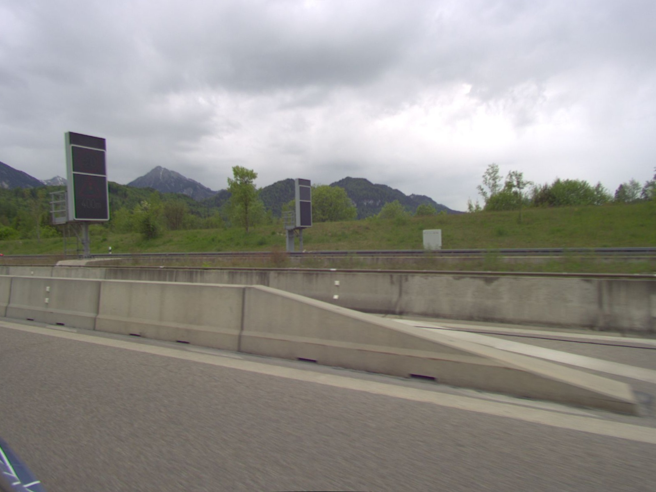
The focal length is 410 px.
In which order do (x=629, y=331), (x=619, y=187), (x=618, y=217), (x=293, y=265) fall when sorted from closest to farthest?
(x=629, y=331) < (x=293, y=265) < (x=618, y=217) < (x=619, y=187)

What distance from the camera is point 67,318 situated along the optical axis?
25.8ft

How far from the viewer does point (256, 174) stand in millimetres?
40749

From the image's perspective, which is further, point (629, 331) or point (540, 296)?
point (540, 296)

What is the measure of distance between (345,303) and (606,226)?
26.1 meters

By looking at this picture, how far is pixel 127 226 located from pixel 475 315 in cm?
5684

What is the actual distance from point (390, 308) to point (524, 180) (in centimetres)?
2720

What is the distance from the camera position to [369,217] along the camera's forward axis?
43.6m

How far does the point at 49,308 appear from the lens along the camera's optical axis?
819cm

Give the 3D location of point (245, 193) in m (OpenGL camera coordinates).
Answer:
(-7.97, 4.98, -39.50)

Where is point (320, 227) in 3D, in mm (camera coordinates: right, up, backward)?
(-694, 1744, -39646)

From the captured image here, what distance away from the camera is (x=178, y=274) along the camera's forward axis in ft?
39.2

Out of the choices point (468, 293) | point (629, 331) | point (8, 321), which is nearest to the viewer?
point (629, 331)

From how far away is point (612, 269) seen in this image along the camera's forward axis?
23.8ft

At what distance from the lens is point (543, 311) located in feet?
23.6

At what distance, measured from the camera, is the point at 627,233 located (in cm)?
2523

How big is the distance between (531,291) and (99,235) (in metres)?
64.4

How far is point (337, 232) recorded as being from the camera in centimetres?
3671

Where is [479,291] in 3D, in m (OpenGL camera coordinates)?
(2.87, -0.83, -7.79)

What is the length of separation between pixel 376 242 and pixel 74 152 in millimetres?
21654

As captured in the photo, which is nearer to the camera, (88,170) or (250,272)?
(250,272)

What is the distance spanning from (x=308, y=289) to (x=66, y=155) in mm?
11558

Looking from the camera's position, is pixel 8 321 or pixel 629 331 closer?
pixel 629 331
